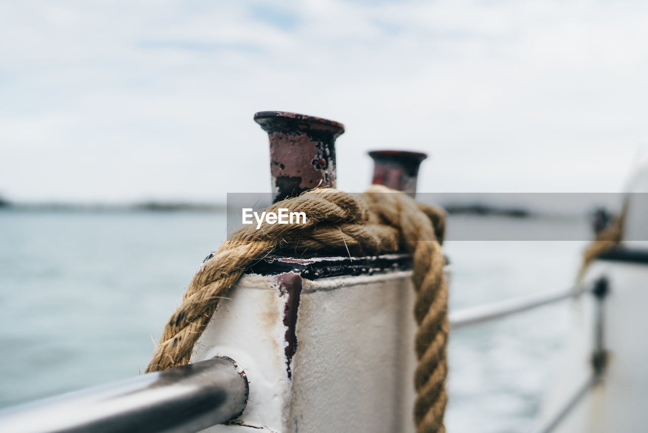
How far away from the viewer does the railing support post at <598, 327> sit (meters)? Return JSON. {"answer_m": 2.06}
